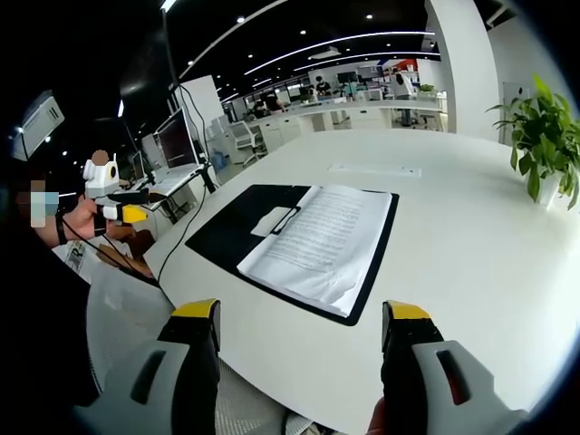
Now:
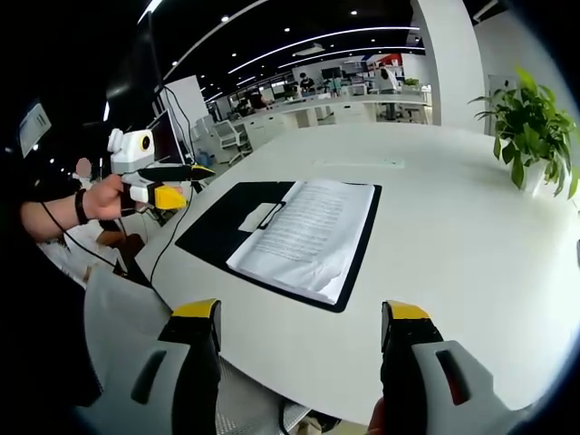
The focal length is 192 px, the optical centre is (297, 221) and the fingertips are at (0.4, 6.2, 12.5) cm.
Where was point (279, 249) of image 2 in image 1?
[292, 257]
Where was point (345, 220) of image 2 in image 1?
[361, 229]
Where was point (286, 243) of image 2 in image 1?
[300, 250]
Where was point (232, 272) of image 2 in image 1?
[242, 277]
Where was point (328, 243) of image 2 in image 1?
[343, 253]
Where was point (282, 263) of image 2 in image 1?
[294, 271]
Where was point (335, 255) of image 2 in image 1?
[349, 265]
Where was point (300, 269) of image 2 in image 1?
[313, 279]
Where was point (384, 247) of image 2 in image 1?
[400, 259]
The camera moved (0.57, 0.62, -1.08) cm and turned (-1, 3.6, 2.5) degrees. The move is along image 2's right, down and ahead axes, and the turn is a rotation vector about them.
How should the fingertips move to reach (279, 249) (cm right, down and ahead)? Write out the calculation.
Same point in image 1: (292, 257)
Lens distortion: small
With the camera's turn undone = (292, 257) rotated by (1, -3.6, -2.5) degrees = (281, 254)
Disparity in y = 254 - 249 = 5 px, too small to triangulate
Depth by eye ≈ 33.2 cm
Right of the camera = (x - centre x) * depth / focal length = (279 - 297) * 33.2 / 192 = -3.1 cm
Down from the camera = (y - centre y) * depth / focal length = (249 - 221) * 33.2 / 192 = 4.8 cm
Offset = (right, down, depth) - fingertips = (-3.1, 4.8, 33.2) - (0.4, 6.2, 12.5) = (-3.5, -1.4, 20.7) cm
Between the fingers? no
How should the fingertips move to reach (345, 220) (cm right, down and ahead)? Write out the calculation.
Same point in image 1: (361, 229)
Lens distortion: small
With the camera's turn undone = (361, 229) rotated by (1, -3.6, -2.5) degrees = (348, 223)
Disparity in x = 348 - 345 = 3 px, too small to triangulate
Depth by eye ≈ 35.3 cm
Right of the camera ≈ 9.1 cm
Down from the camera ≈ -0.2 cm
Offset = (right, down, depth) - fingertips = (9.1, -0.2, 35.3) - (0.4, 6.2, 12.5) = (8.7, -6.4, 22.8) cm
Between the fingers? no
